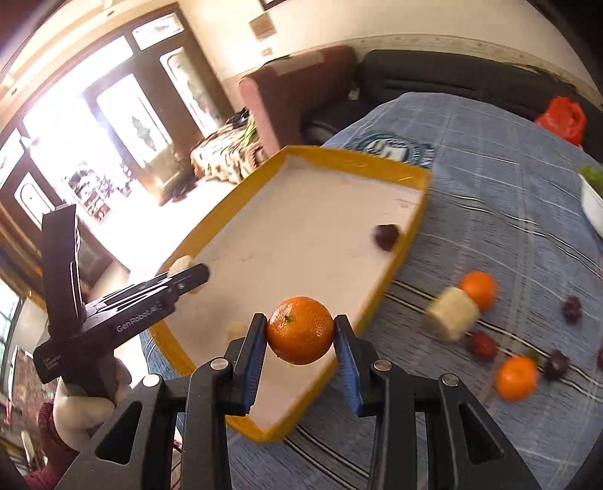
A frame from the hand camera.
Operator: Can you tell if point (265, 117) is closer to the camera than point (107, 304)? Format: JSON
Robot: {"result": false}
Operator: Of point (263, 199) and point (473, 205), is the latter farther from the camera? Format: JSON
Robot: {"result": false}
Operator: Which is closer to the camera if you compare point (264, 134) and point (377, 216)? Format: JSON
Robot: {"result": "point (377, 216)"}
